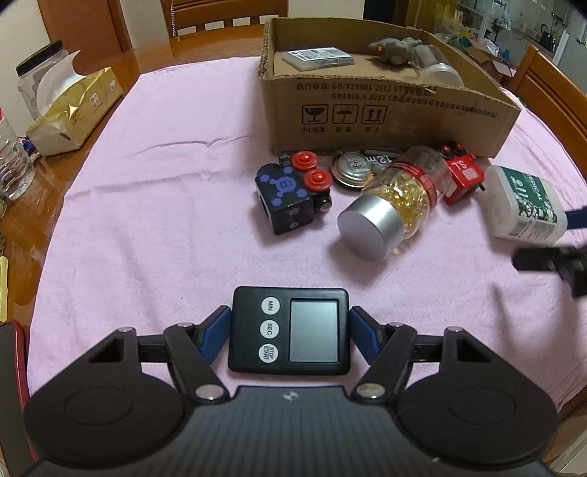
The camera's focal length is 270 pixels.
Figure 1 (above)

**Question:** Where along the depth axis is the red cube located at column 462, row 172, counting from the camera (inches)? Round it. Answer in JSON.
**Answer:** {"value_in": 7}

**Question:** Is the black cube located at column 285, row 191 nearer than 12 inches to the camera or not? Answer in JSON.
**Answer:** {"value": true}

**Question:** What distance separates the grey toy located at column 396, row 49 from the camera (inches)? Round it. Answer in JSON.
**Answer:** {"value_in": 11}

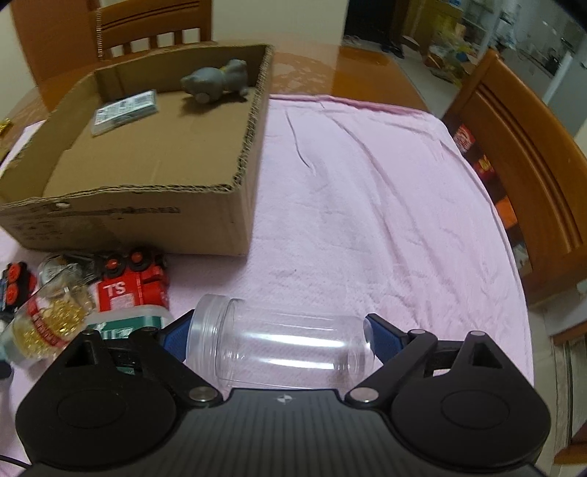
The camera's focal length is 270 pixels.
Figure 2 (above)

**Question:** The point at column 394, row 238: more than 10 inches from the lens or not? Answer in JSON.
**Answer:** {"value": false}

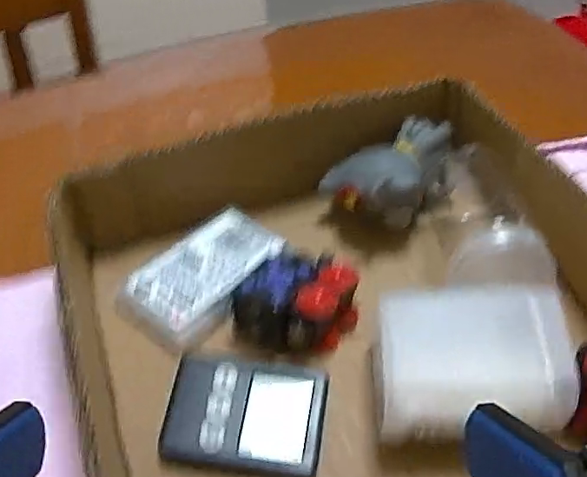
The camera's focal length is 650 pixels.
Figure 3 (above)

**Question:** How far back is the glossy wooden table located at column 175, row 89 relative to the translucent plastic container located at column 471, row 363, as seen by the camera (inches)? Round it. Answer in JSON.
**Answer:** {"value_in": 11}

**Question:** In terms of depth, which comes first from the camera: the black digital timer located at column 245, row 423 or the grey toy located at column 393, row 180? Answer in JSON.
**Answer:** {"value": "black digital timer"}

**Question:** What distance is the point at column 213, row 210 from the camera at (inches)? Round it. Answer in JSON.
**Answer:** {"value_in": 15}

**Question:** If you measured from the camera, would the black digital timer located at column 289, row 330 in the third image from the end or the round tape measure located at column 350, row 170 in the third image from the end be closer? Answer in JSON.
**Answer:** {"value": "black digital timer"}

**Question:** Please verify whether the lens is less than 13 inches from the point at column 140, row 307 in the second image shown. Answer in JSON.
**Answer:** {"value": true}

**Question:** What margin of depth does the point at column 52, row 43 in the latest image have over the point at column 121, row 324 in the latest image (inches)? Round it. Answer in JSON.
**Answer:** {"value_in": 64}

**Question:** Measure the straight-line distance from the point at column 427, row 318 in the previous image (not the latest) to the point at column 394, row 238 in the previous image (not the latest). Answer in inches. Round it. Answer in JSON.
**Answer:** {"value_in": 3}

